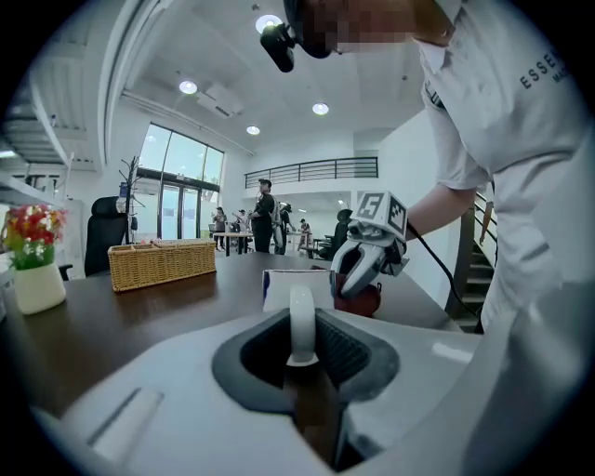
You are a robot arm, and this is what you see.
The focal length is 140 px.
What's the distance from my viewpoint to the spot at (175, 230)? 412.6 cm, roughly.
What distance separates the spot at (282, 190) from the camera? That's 559.5 cm.
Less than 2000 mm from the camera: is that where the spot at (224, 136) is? Nope.
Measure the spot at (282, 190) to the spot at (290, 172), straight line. Straight line: 80.1 cm.
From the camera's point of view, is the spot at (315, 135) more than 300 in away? Nope.
